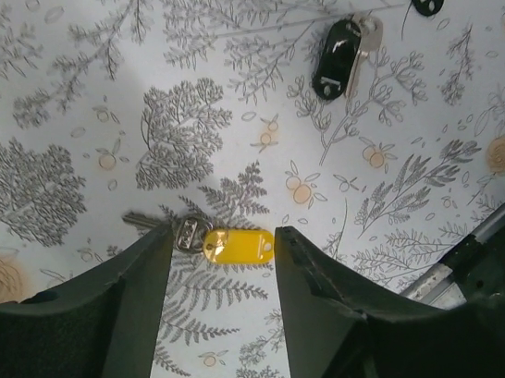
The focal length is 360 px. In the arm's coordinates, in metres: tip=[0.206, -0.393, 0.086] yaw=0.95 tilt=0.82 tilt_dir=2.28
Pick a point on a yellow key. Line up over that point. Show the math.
Yellow key: at (238, 247)
Going straight down, the gripper lands at: (193, 209)
Gap right in the picture ≈ 0.026 m
Gap up in the picture ≈ -0.023 m
Picture right, in the arm's axes = (cos(yaw), sin(yaw)) = (cos(0.95), sin(0.95)) = (0.582, 0.813)
Picture up, in the arm's axes = (-sin(yaw), cos(yaw)) = (-0.813, 0.582)
Move = gap right × picture right + gap up × picture up = 0.026 × (0.582, 0.813) + (-0.023) × (-0.813, 0.582) = (0.034, 0.008) m
New position = tip + move = (0.206, -0.393) + (0.034, 0.008) = (0.240, -0.385) m
Length of the move = √(0.034² + 0.008²) = 0.035 m
Already lined up (within 0.02 m)? 0.035 ≥ 0.02, so no
